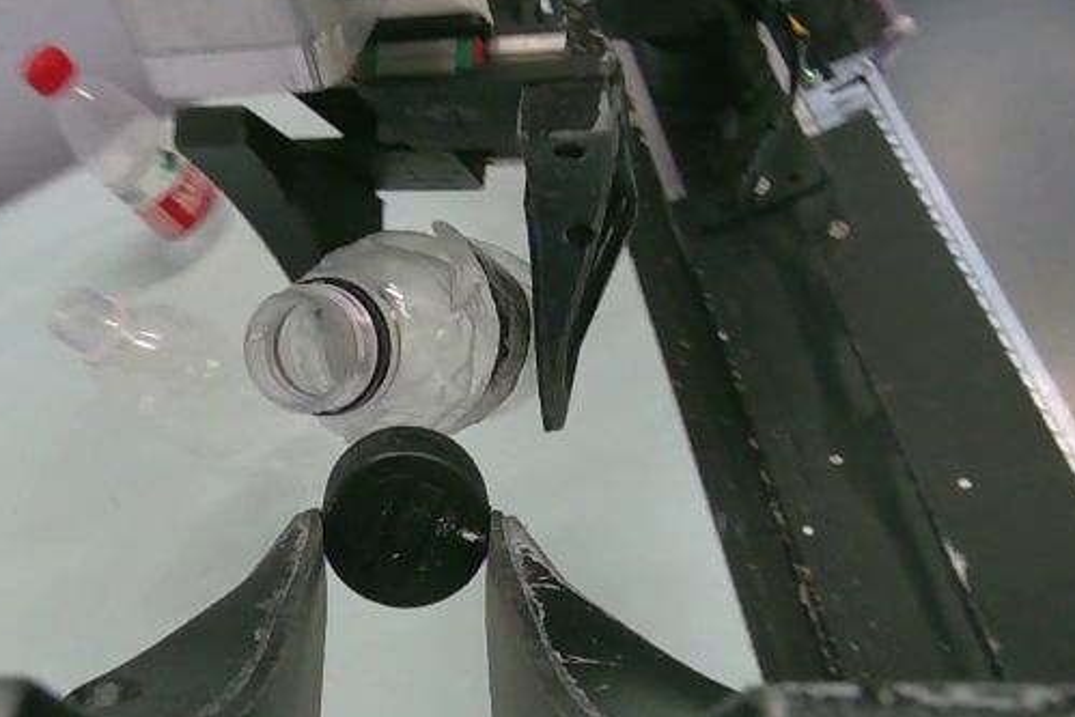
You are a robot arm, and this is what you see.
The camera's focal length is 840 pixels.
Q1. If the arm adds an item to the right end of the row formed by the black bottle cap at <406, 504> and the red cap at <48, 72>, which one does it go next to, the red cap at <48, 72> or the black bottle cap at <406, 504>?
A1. the black bottle cap

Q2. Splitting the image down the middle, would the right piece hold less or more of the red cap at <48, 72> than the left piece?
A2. less

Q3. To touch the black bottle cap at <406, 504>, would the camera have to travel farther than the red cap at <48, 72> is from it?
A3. no

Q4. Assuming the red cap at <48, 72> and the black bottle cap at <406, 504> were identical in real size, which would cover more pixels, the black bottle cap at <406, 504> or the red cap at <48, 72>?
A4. the black bottle cap

